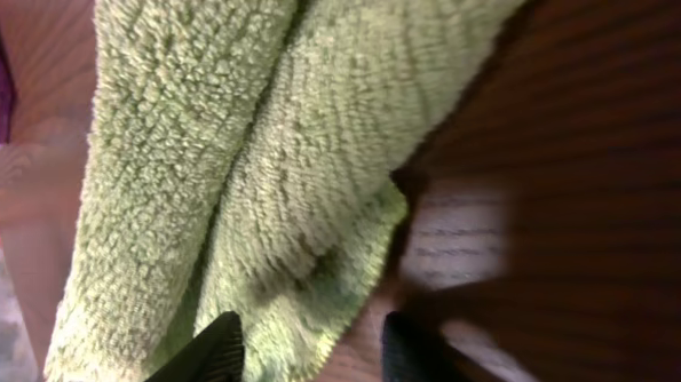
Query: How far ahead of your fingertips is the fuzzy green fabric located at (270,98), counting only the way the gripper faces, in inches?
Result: The fuzzy green fabric located at (270,98): 0.5 in.
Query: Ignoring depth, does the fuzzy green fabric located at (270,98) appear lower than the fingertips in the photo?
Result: No.
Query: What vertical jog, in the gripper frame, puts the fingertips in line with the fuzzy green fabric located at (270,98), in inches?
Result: You'd move 2.3 in up.
